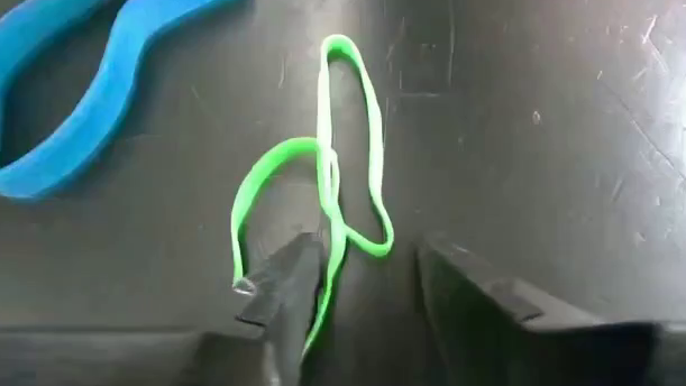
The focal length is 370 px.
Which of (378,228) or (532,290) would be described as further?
(378,228)

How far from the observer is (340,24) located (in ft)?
0.48

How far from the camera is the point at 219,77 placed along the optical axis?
0.14 metres

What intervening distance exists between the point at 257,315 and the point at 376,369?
0.185 ft

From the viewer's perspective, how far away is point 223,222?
12.1cm

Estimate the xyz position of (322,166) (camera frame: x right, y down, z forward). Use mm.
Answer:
(-7, -9, 120)

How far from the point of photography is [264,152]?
5.07 inches

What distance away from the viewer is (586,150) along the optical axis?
0.12 metres

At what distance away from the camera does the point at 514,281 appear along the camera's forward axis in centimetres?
7.4

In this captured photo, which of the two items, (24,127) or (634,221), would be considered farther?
(24,127)

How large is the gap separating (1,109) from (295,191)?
0.12m

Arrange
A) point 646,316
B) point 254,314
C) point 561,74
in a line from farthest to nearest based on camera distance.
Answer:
point 561,74, point 646,316, point 254,314

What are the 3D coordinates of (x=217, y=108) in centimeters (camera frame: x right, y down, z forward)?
(-4.7, -3.2, 13.6)

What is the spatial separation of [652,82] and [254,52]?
0.15m

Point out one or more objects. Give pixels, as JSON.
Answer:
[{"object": "green rubber band", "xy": [331, 214]}]

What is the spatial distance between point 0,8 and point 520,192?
0.23m

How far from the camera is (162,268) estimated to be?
116 millimetres

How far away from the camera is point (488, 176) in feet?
0.40
